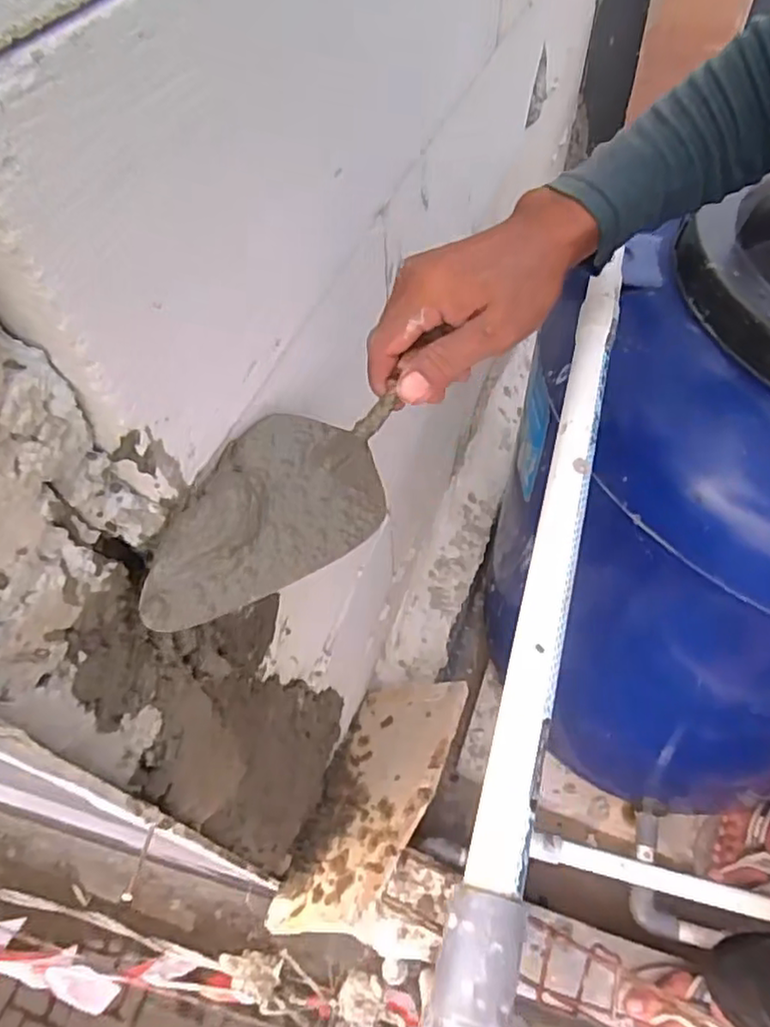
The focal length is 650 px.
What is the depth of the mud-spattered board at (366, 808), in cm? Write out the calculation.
Opposite edges: (425, 682), (315, 934)
True size ≈ 35.4 cm
Size in pixels = √((425 − 315)² + (934 − 682)²) = 275 px
Depth = focal length × true size / size in pixels = 650 × 35.4 / 275 = 83.7 cm
